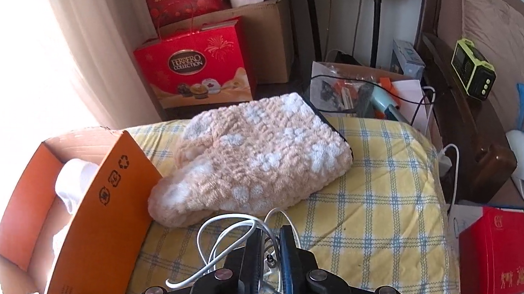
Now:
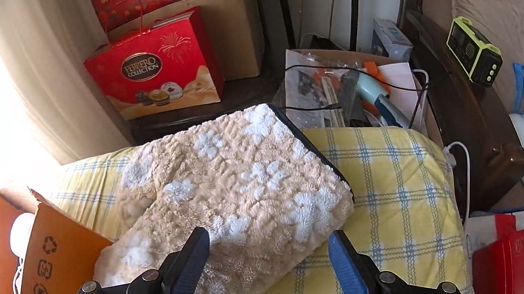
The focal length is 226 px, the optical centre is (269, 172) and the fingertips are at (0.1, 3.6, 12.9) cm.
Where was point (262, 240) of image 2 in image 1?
[290, 165]
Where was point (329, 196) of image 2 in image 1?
[335, 148]
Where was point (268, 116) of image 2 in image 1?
[297, 100]
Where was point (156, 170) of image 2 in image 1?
[214, 127]
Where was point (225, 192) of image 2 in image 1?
[265, 142]
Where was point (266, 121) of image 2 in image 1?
[296, 103]
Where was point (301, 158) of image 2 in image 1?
[318, 127]
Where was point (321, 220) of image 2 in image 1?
[329, 161]
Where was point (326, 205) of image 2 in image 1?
[332, 153]
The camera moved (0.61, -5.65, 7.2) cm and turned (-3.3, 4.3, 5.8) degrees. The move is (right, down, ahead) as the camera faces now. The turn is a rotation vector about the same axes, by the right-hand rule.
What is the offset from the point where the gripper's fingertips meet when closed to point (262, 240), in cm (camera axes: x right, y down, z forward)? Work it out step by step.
In image 1: (290, 165)
Lens distortion: small
Corrected for the turn = (290, 165) rotated by (3.3, -4.3, -5.8) degrees = (272, 151)
Parallax in y = 151 - 240 = -89 px
Pixels from centre = 151 - 172 = -21 px
Depth = (focal length × move down - pixels from centre × move ahead) / parallax = (226 × (-5.65) - (-21) × 7.2) / (-89) = (-1276.9 - (-151.2)) / (-89) = -1125.7 / (-89) = 12.6 cm
Right of the camera = (x - centre x) × depth / focal length = (262 - 269) × 12.6 / 226 = -0.4 cm
Down from the camera = (y - centre y) × depth / focal length = (240 - 172) × 12.6 / 226 = 3.8 cm
From the fingertips = (right, down, depth) - fingertips = (-0.4, 3.8, 12.6) - (0.1, 3.6, 12.9) = (-0.5, 0.2, -0.3) cm
Between the fingers? yes
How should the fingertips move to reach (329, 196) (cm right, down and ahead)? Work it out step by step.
In image 1: (335, 148)
Lens distortion: small
Corrected for the turn = (335, 148) rotated by (3.3, -4.3, -5.8) degrees = (314, 130)
Parallax in y = 130 - 196 = -66 px
Pixels from centre = 130 - 172 = -42 px
Depth = (focal length × move down - pixels from centre × move ahead) / parallax = (226 × (-5.65) - (-42) × 7.2) / (-66) = (-1276.9 - (-302.4)) / (-66) = -974.5 / (-66) = 14.8 cm
Right of the camera = (x - centre x) × depth / focal length = (329 - 269) × 14.8 / 226 = 3.9 cm
Down from the camera = (y - centre y) × depth / focal length = (196 - 172) × 14.8 / 226 = 1.6 cm
From the fingertips = (right, down, depth) - fingertips = (3.9, 1.6, 14.8) - (0.1, 3.6, 12.9) = (3.8, -2.0, 1.9) cm
Between the fingers? no
